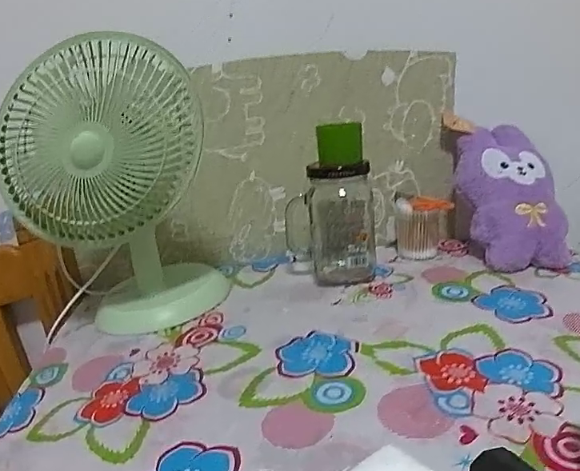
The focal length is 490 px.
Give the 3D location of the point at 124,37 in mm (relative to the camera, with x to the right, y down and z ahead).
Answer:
(-159, -195, 422)

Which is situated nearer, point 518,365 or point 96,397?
point 518,365

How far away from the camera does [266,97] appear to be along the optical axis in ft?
2.153

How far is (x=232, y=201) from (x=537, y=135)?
17.94 inches

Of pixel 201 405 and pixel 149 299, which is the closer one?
pixel 201 405

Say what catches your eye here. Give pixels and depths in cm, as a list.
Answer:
- green cap [339, 143]: 54.5 cm
- flowered cloth [304, 401]: 36.2 cm
- purple plush rabbit [516, 197]: 57.1 cm
- green desk fan [104, 161]: 43.6 cm

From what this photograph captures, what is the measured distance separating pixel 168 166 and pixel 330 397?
0.266 m

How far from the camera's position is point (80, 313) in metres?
0.622

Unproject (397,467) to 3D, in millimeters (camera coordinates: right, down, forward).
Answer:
(52, 115, 222)

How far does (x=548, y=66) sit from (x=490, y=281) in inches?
14.59

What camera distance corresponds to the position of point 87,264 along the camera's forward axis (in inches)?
27.39

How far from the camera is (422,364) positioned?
0.387m

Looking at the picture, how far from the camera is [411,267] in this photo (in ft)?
1.990

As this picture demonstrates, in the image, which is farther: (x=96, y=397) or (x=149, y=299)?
(x=149, y=299)

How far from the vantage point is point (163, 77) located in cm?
44.0

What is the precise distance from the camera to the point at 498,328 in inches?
17.03

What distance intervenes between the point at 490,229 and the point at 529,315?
0.156 meters

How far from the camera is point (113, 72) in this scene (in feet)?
1.389
